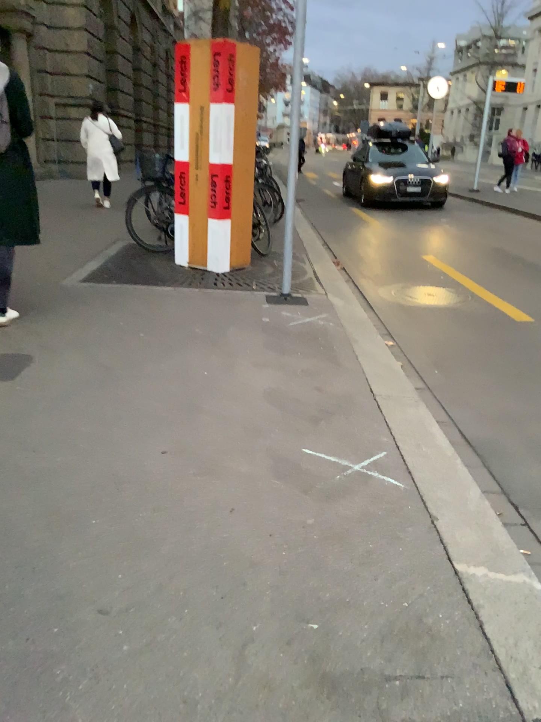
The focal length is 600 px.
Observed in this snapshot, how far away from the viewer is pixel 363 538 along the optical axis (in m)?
1.94

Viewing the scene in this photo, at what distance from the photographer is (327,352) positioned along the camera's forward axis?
12.2ft

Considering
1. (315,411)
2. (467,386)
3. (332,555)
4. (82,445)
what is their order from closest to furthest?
(332,555), (82,445), (315,411), (467,386)

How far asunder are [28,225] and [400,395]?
8.40ft

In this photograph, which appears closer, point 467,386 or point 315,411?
point 315,411

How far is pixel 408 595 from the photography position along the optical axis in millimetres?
1700

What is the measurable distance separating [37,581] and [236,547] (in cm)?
58

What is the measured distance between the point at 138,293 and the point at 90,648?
3.55 meters

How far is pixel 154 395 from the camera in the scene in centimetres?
292

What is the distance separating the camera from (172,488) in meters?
2.16

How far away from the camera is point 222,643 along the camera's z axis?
150cm

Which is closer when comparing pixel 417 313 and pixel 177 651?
pixel 177 651

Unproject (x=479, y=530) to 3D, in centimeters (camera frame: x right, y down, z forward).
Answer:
(71, 60, 204)

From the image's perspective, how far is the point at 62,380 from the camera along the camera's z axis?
3.02 meters

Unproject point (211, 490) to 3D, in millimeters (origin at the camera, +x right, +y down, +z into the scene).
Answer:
(-210, 497, 2162)

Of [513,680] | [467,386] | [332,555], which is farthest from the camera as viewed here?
[467,386]

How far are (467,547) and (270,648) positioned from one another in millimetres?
785

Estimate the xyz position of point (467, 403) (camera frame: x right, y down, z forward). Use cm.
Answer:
(109, 27, 327)

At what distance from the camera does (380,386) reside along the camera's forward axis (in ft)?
10.6

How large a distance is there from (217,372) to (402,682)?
80.5 inches

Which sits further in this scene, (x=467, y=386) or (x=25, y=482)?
(x=467, y=386)

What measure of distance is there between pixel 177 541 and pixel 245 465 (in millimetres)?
534

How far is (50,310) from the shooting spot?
4.16m
